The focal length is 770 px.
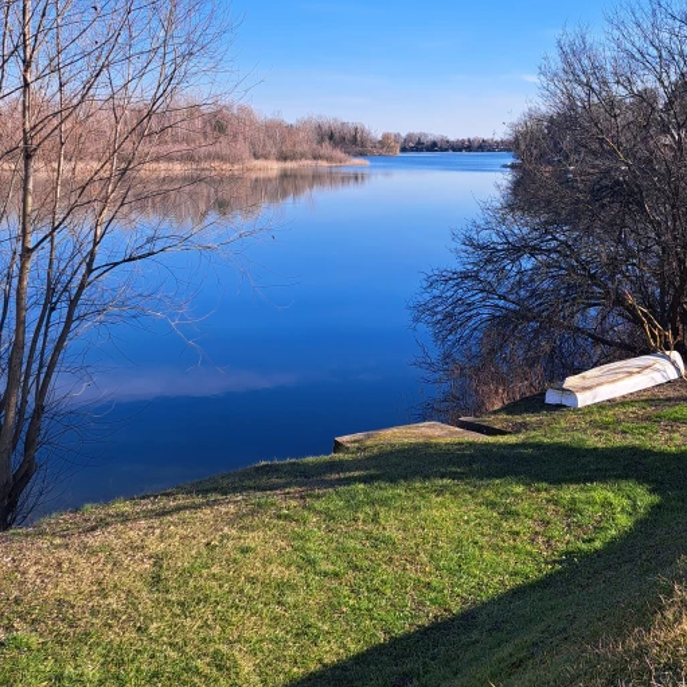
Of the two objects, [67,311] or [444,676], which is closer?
[444,676]

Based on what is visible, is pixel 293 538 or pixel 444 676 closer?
pixel 444 676

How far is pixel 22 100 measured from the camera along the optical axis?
9.07 metres

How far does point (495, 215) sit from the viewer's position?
65.0ft

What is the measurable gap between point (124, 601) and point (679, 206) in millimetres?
12662

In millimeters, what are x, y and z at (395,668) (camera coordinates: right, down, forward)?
(361, 2205, 5360)

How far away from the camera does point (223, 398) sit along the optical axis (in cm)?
1704

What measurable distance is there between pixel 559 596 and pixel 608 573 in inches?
17.4

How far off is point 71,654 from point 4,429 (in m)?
4.86

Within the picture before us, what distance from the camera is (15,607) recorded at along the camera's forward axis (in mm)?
6032

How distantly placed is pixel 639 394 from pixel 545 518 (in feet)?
17.7

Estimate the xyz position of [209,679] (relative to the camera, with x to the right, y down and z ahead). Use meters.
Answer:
(-0.87, 2.20, 5.23)

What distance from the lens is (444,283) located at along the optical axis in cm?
1877

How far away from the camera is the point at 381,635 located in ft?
18.9

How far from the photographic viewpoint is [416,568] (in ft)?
21.9

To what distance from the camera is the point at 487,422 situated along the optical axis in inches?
444

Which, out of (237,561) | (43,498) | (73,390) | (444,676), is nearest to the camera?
(444,676)

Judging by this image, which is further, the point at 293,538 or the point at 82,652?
the point at 293,538

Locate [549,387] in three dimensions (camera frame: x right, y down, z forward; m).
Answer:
(3.29, 0.71, 12.27)

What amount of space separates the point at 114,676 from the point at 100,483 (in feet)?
26.0

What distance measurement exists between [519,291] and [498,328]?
1004mm

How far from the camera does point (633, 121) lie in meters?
15.6

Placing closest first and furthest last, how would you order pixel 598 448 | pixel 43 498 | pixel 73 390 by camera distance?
pixel 598 448 < pixel 43 498 < pixel 73 390
